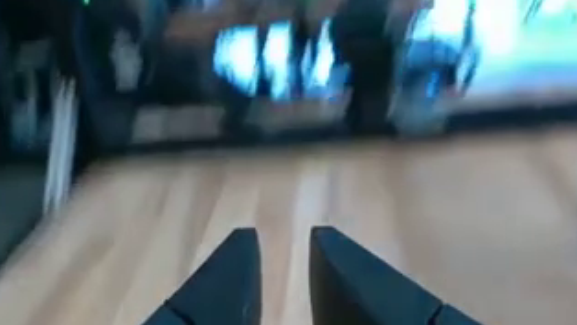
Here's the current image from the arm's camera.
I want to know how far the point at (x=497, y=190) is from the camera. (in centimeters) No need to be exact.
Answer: It's about 59 centimeters away.
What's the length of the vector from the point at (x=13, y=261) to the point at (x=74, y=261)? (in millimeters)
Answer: approx 66 millimeters
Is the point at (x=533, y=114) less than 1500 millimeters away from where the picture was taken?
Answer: yes
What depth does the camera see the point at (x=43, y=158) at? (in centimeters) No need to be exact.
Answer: I'd estimate 78 centimeters.
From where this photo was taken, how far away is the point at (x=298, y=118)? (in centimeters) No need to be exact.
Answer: Around 76 centimeters.
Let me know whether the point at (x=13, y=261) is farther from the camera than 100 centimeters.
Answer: no
